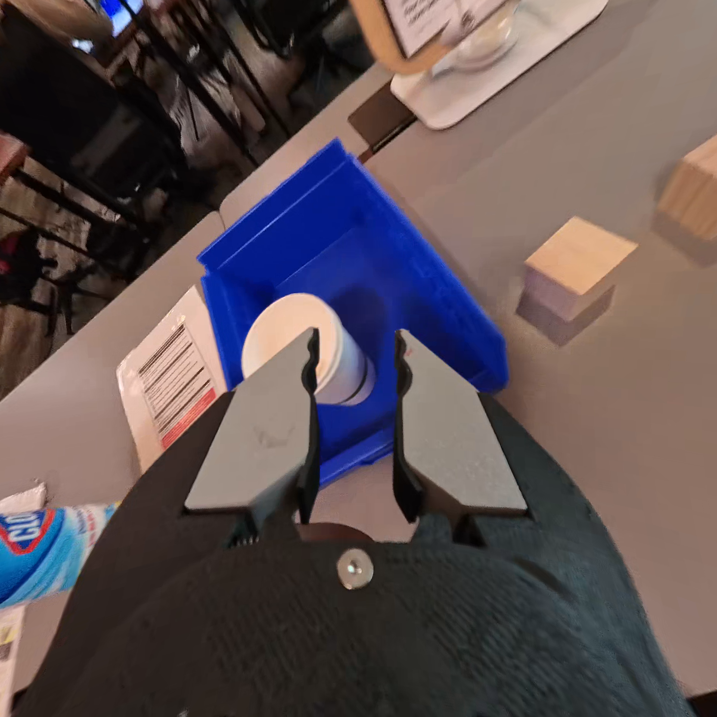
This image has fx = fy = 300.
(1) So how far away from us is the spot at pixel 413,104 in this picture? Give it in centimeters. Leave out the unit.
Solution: 42.1
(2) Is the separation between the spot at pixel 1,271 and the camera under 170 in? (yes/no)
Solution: Yes.
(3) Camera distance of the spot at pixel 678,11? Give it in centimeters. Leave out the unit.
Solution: 30.7
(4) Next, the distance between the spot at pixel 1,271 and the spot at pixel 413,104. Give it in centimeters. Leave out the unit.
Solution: 264.0
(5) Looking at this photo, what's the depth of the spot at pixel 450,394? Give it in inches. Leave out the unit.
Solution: 3.7
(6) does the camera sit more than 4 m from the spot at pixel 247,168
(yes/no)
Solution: No.
